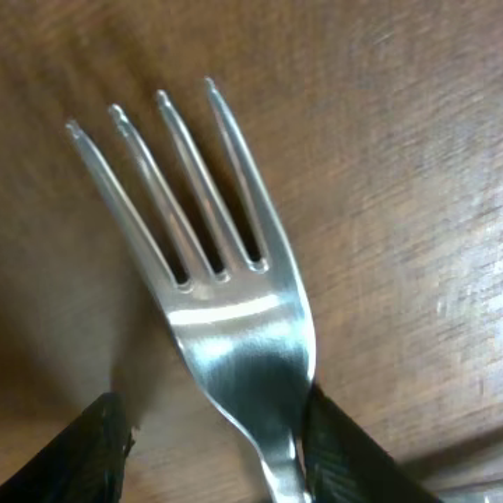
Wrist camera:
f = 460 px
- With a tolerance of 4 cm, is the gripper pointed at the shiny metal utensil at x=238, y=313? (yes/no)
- Yes
